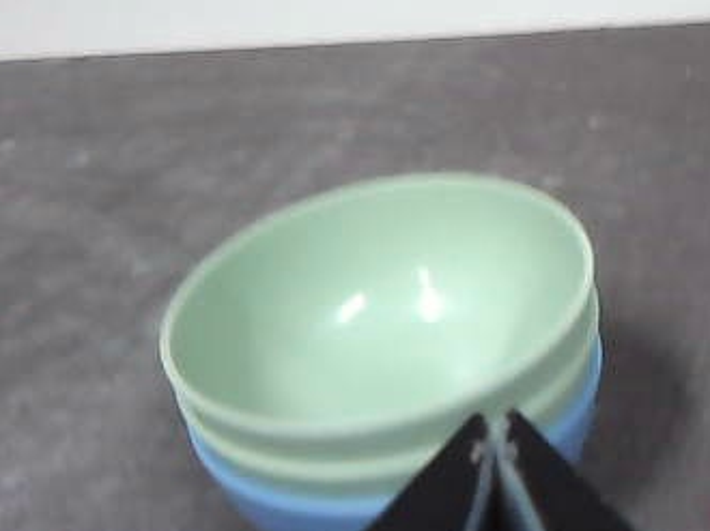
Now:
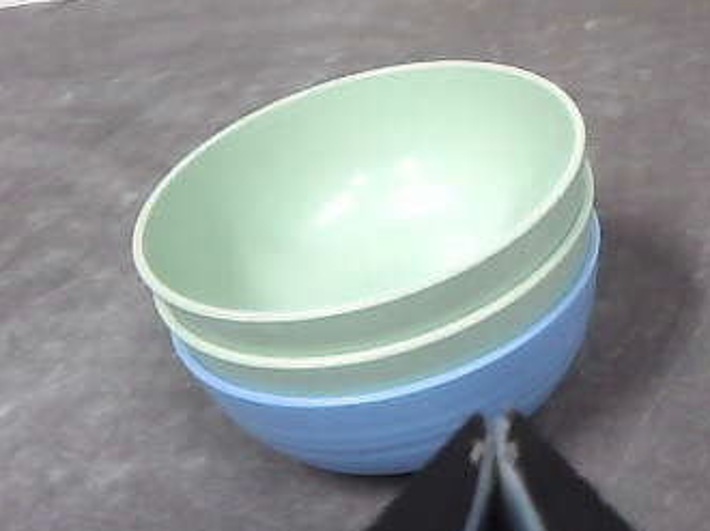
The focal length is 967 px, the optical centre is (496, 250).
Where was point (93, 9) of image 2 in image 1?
[111, 69]
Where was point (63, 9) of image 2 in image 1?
[81, 67]
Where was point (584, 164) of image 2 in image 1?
[592, 291]
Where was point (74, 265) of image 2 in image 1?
[84, 335]
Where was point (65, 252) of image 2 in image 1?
[76, 319]
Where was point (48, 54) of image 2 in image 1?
[65, 113]
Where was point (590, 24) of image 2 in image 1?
[595, 122]
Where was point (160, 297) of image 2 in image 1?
[187, 401]
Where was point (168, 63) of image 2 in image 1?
[184, 130]
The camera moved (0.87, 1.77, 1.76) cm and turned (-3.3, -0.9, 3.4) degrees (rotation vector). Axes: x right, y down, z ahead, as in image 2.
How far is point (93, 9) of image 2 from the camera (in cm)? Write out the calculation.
Same point in image 1: (111, 69)
Lens distortion: small
Without the rotation = (111, 69) rotated by (3.3, 0.9, -3.4) degrees = (112, 35)
Disparity in y = 35 - 9 = 26 px
Pixels from centre = 35 - 250 = -215 px
Depth = (focal length · move down - pixels from centre · move ahead) / disparity = (967 · 1.77 - (-215) · 1.76) / 26 = (1711.59 - (-378.4)) / 26 = 2089.99 / 26 = 80.4 cm
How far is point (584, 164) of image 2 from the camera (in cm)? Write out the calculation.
Same point in image 1: (592, 291)
Lens distortion: small
Without the rotation = (592, 291) rotated by (3.3, 0.9, -3.4) degrees = (608, 229)
Disparity in y = 229 - 164 = 65 px
Pixels from centre = 229 - 250 = -21 px
Depth = (focal length · move down - pixels from centre · move ahead) / disparity = (967 · 1.77 - (-21) · 1.76) / 65 = (1711.59 - (-36.96)) / 65 = 1748.55 / 65 = 26.9 cm
